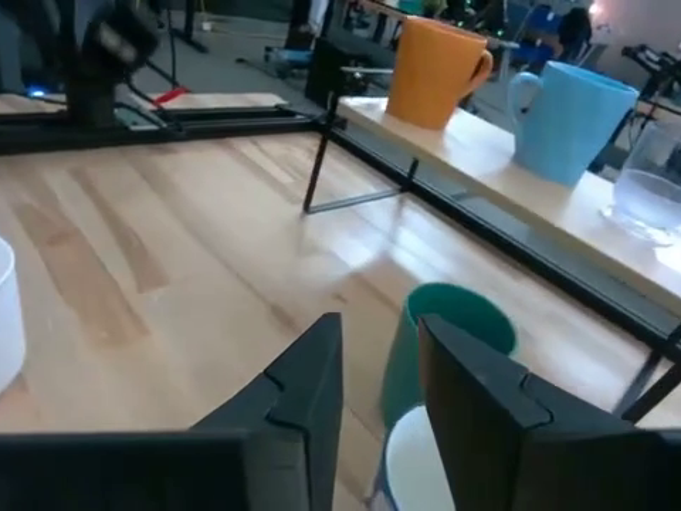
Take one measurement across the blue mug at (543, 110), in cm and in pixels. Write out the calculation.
Real size: about 10.3 cm
Opposite edges: (509, 93), (607, 142)
Size in the image = sqrt((607 - 509)^2 + (142 - 93)^2) = 110 px
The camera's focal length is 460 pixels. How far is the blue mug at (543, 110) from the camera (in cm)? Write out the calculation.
Depth = focal length * real size / size in the image = 460 * 10.3 / 110 = 43.1 cm
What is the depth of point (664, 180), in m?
0.378
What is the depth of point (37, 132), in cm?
53.2
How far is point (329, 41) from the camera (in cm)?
349.1
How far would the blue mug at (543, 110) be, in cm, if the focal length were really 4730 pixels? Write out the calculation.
Depth = focal length * real size / size in the image = 4730 * 10.3 / 110 = 442.9 cm
